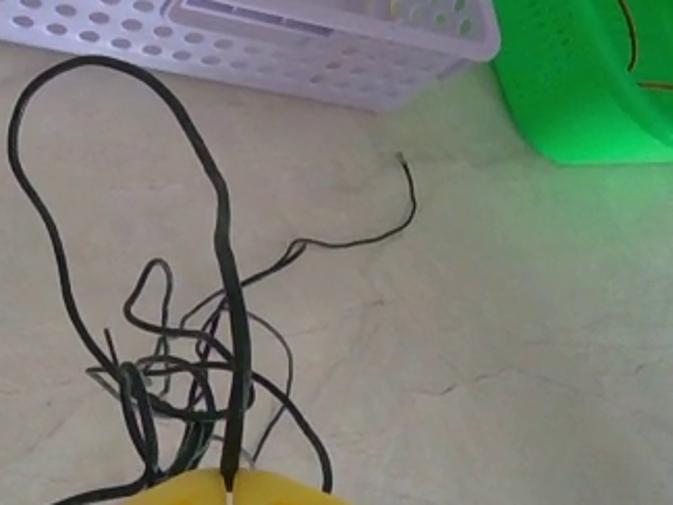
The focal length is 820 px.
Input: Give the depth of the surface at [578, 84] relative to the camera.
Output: about 44.1 cm
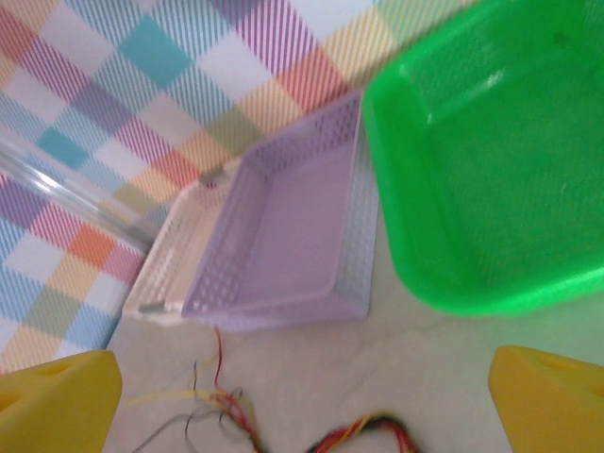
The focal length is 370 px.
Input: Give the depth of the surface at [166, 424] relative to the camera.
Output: about 52.7 cm
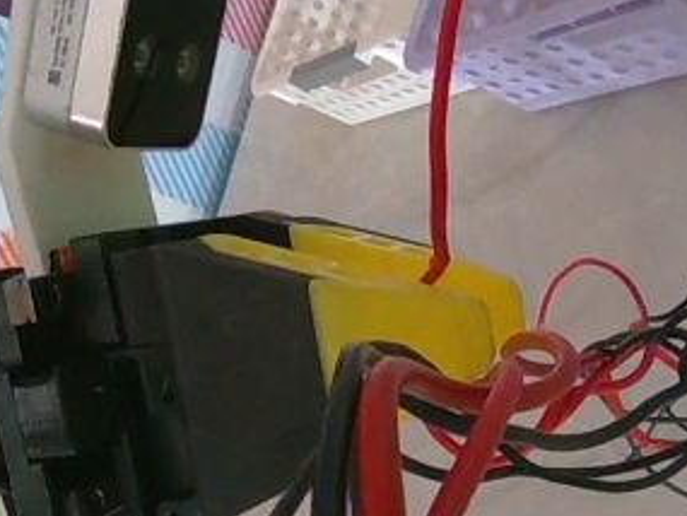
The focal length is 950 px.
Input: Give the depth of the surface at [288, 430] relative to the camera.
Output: about 18.0 cm
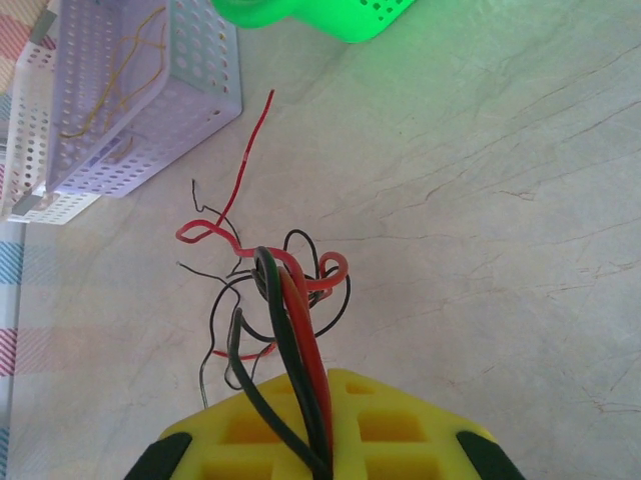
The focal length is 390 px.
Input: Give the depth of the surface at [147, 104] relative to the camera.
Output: about 31.1 cm
